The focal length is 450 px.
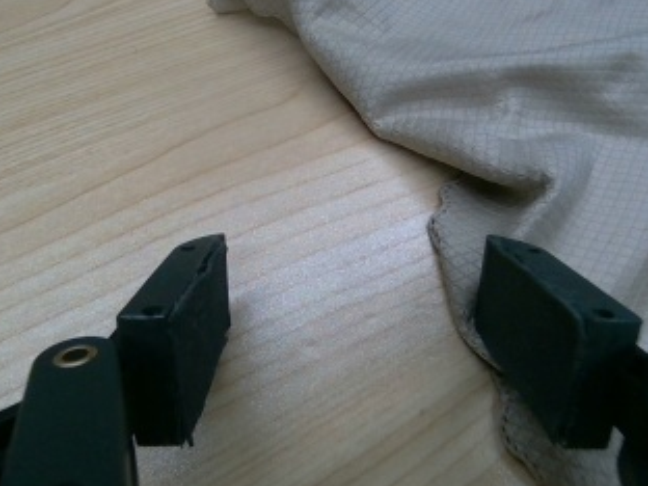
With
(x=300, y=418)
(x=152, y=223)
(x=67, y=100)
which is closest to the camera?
(x=300, y=418)

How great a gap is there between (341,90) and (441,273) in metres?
0.067

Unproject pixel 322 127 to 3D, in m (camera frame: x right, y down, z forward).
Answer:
(0.000, -0.036, 0.140)

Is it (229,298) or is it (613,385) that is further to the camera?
(229,298)

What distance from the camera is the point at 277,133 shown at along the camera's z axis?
138 millimetres

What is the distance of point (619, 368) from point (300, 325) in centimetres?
6.4

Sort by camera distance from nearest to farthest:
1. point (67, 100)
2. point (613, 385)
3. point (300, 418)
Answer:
point (613, 385)
point (300, 418)
point (67, 100)

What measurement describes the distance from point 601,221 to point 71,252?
0.134m

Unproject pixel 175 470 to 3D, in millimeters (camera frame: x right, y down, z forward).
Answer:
(-30, 46, 90)

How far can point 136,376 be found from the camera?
0.219 feet

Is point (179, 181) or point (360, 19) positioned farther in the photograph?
point (360, 19)

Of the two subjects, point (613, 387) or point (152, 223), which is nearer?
point (613, 387)

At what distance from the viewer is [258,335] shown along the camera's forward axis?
0.105 metres

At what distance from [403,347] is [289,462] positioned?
0.035 m

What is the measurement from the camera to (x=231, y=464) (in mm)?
91

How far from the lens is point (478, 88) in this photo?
0.421ft

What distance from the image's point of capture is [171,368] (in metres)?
0.066

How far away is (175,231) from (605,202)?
11.3cm

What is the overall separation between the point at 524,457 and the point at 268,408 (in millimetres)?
52

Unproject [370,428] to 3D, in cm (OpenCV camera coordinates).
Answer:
(1.0, 4.0, 9.6)

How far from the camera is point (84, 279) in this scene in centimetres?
11.1

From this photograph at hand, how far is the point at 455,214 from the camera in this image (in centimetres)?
11.6

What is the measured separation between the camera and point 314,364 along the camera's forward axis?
103mm
